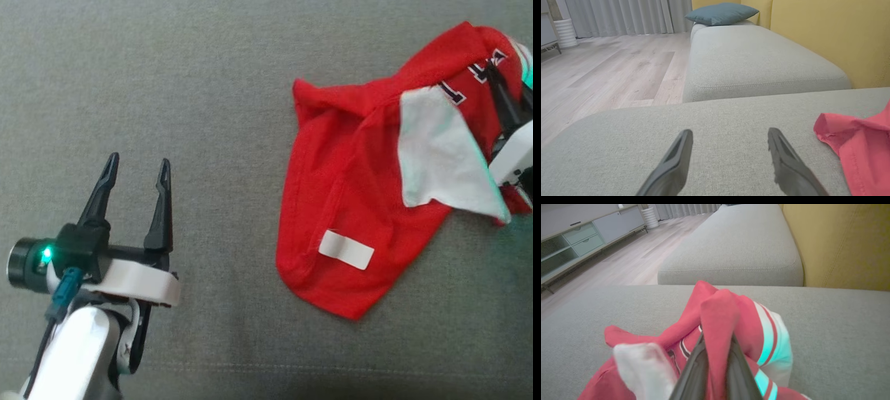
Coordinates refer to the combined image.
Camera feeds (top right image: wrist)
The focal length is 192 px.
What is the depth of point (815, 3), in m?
0.869
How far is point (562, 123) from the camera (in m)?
1.007
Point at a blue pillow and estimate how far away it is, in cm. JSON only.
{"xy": [721, 13], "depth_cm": 150.6}
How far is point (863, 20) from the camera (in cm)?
60.2
